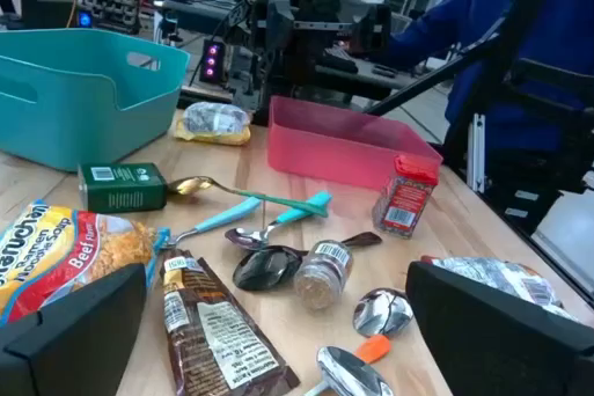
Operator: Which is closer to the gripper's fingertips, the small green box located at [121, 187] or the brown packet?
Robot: The brown packet.
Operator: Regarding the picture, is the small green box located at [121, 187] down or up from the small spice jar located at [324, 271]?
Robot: Up.
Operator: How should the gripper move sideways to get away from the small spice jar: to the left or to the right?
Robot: Left.
